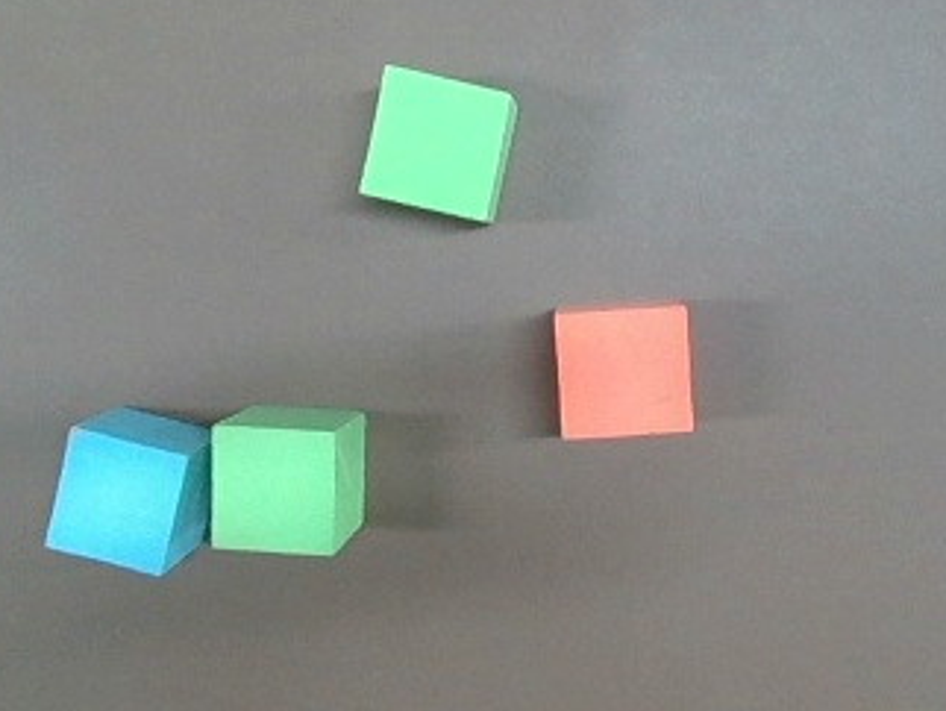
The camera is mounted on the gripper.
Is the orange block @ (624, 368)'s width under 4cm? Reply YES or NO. NO
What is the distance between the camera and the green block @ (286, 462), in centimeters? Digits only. 53.5
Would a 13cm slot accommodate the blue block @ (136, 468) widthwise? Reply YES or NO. YES
